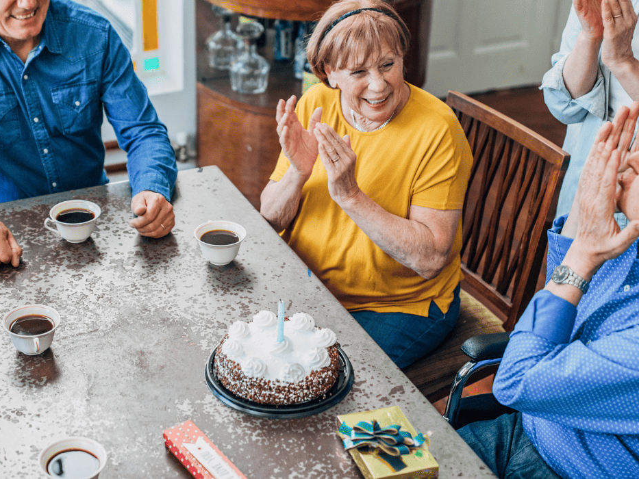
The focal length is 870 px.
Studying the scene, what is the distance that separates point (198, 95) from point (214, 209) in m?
1.71

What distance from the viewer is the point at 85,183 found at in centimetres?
238

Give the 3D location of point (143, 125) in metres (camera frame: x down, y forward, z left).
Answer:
(-0.30, 2.26, 0.46)

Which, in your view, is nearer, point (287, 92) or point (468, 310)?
point (468, 310)

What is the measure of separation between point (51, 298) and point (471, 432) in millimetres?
855

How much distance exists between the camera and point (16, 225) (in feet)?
6.32

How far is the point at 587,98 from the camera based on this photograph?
2.27 meters

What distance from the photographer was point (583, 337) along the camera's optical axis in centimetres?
158

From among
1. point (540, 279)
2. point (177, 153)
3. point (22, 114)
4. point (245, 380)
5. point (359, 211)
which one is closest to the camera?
point (245, 380)

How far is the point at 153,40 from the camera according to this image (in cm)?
381

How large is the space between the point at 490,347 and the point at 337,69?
672 mm

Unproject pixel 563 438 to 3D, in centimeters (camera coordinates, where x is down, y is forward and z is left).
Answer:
(35, 156, -42)

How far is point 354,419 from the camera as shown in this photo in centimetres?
133

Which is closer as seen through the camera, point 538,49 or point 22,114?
point 22,114

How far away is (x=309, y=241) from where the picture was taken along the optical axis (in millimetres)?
2029

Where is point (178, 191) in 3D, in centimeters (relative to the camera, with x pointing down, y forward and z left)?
(-12, 214, 35)

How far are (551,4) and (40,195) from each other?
3596 millimetres

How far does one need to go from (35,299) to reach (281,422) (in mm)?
586

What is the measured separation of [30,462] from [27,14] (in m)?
1.22

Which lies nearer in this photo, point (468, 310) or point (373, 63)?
point (373, 63)

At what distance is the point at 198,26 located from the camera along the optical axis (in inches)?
141

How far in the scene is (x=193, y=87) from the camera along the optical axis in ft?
12.8

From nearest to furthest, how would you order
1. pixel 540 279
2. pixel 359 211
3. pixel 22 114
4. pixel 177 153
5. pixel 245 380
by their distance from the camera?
pixel 245 380, pixel 359 211, pixel 22 114, pixel 540 279, pixel 177 153
